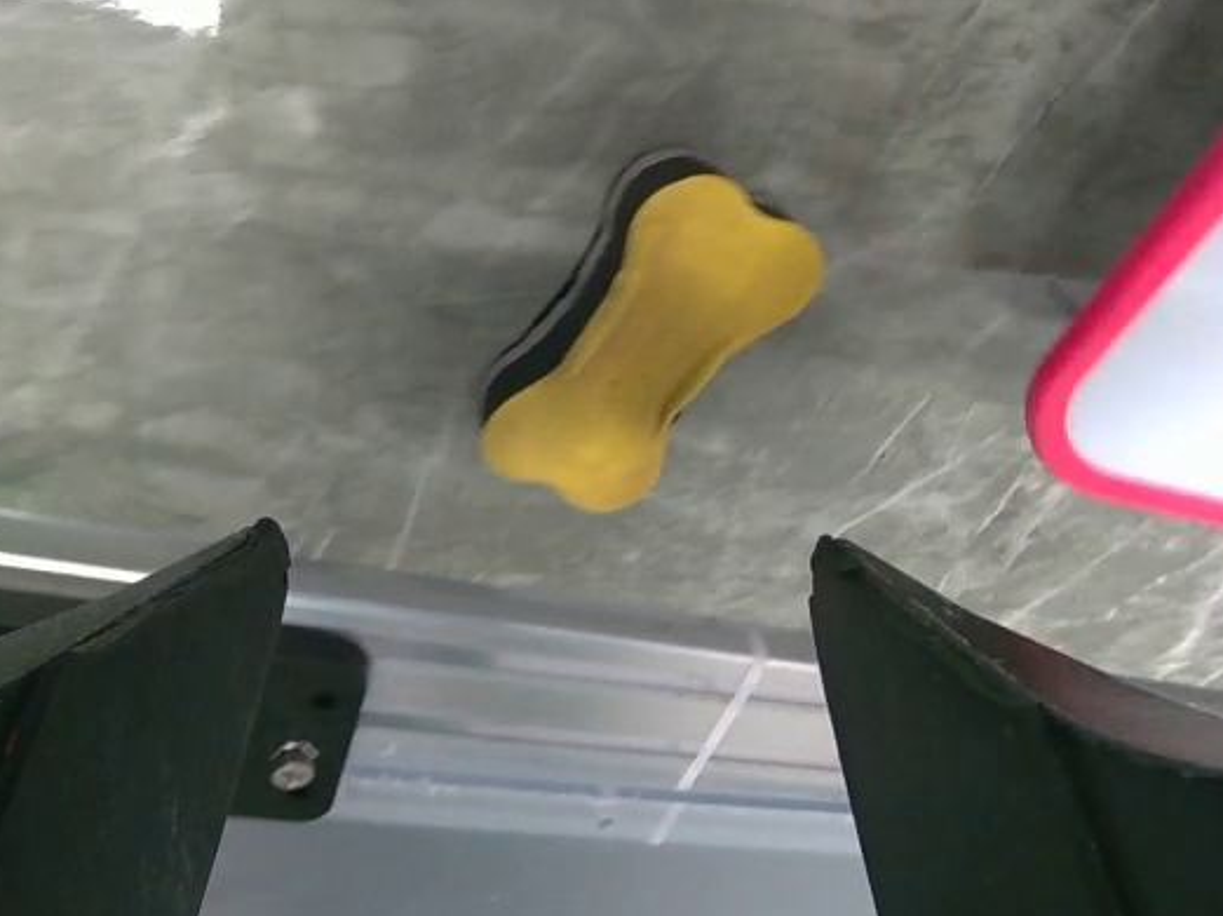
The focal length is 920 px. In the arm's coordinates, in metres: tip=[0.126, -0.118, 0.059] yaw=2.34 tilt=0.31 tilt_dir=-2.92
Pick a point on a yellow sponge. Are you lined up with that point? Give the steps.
Yellow sponge: at (691, 268)
Going straight down, the gripper lands at: (521, 425)
Gap right in the picture ≈ 0.031 m
Gap up in the picture ≈ 0.032 m
Picture right, in the arm's axes = (cos(yaw), sin(yaw)) = (cos(2.34), sin(2.34)) = (-0.696, 0.718)
Picture up, in the arm's axes = (-sin(yaw), cos(yaw)) = (-0.718, -0.696)
Move = gap right × picture right + gap up × picture up = 0.031 × (-0.696, 0.718) + 0.032 × (-0.718, -0.696) = (-0.045, 0.000) m
Goal = tip + move = (0.126, -0.118) + (-0.045, 0.000) = (0.081, -0.118) m
Length of the move = √((-0.045)² + 0.000²) = 0.045 m
Lined up (within 0.02 m)? 0.045 ≥ 0.02, so no
